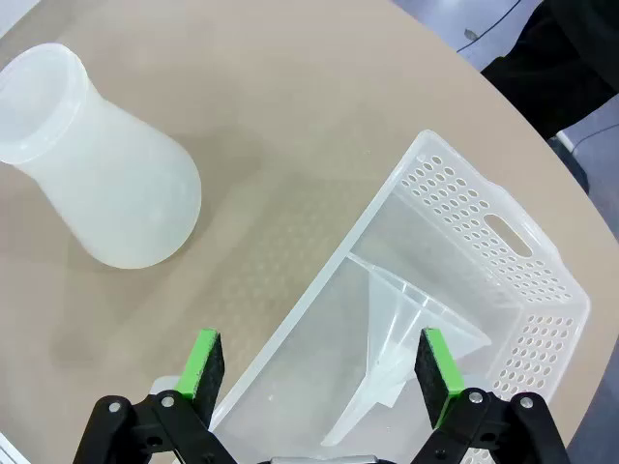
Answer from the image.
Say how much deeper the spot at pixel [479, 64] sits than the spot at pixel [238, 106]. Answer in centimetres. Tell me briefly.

My estimate is 109.8 cm.

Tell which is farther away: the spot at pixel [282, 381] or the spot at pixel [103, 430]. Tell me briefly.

The spot at pixel [282, 381] is deeper.

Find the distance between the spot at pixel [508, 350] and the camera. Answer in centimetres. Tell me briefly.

Maybe 28.6 cm.

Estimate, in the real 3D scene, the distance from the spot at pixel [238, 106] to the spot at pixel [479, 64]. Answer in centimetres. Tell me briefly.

I'd say 154.9 cm.

